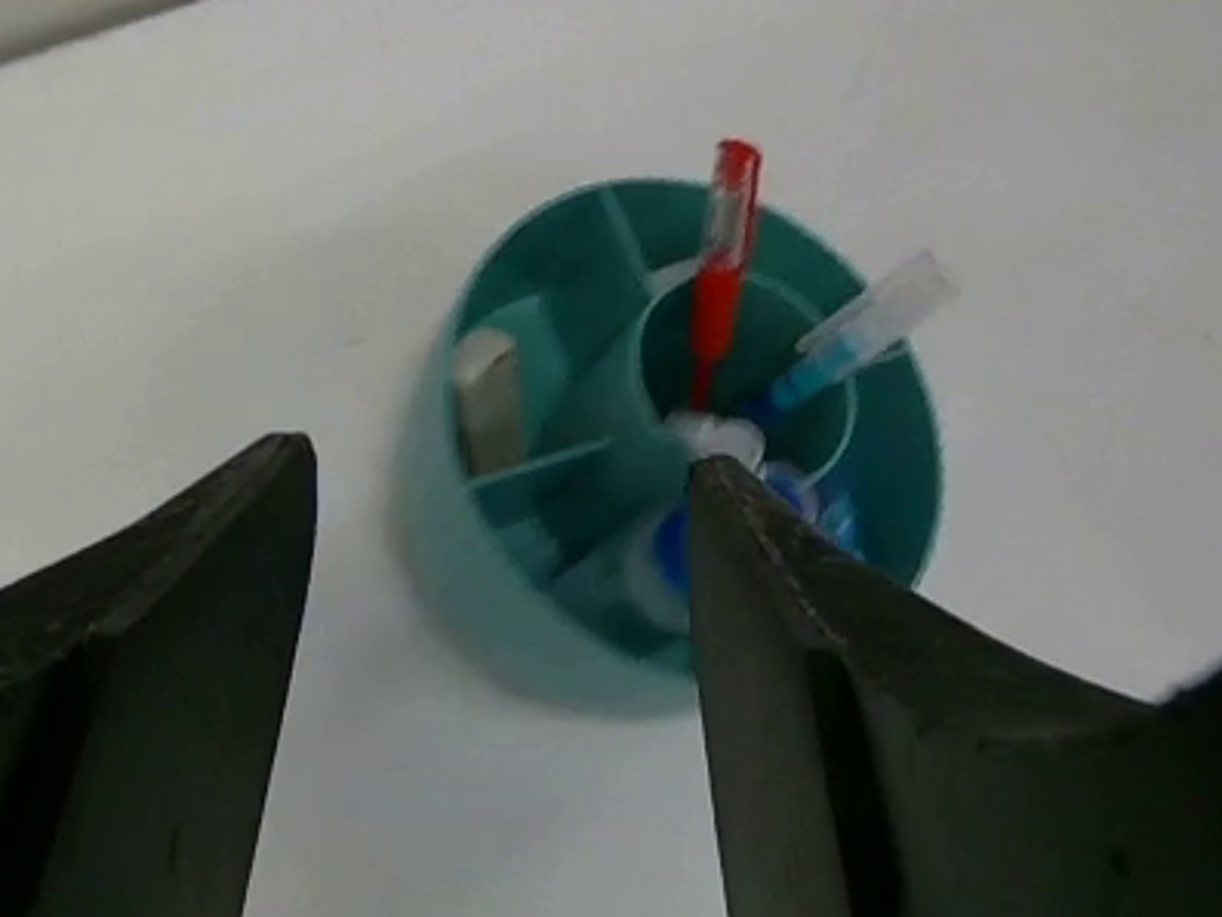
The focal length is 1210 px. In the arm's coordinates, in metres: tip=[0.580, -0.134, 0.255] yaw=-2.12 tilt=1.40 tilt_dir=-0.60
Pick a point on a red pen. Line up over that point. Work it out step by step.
Red pen: at (724, 269)
Spot straight below the gripper: (284, 775)
Offset right in the picture ≈ 0.085 m
Offset up in the picture ≈ 0.107 m
Picture right, in the arm's axes = (cos(yaw), sin(yaw)) = (cos(-2.12), sin(-2.12)) = (-0.522, -0.853)
Picture up, in the arm's axes = (-sin(yaw), cos(yaw)) = (0.853, -0.522)
Move = offset right × picture right + offset up × picture up = 0.085 × (-0.522, -0.853) + 0.107 × (0.853, -0.522) = (0.047, -0.128) m
Goal = tip + move = (0.580, -0.134) + (0.047, -0.128) = (0.627, -0.262) m
Length of the move = √(0.047² + (-0.128)²) = 0.136 m
Lined up already (within 0.02 m)? 0.136 ≥ 0.02, so no
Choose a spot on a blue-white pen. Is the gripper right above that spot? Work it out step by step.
Blue-white pen: at (851, 336)
Spot straight below the gripper: (284, 775)
Offset right in the picture ≈ 0.119 m
Offset up in the picture ≈ 0.093 m
Picture right, in the arm's axes = (cos(yaw), sin(yaw)) = (cos(-2.12), sin(-2.12)) = (-0.522, -0.853)
Picture up, in the arm's axes = (-sin(yaw), cos(yaw)) = (0.853, -0.522)
Move = offset right × picture right + offset up × picture up = 0.119 × (-0.522, -0.853) + 0.093 × (0.853, -0.522) = (0.017, -0.150) m
Goal = tip + move = (0.580, -0.134) + (0.017, -0.150) = (0.597, -0.284) m
Length of the move = √(0.017² + (-0.150)²) = 0.151 m
Lined up (within 0.02 m)? 0.151 ≥ 0.02, so no
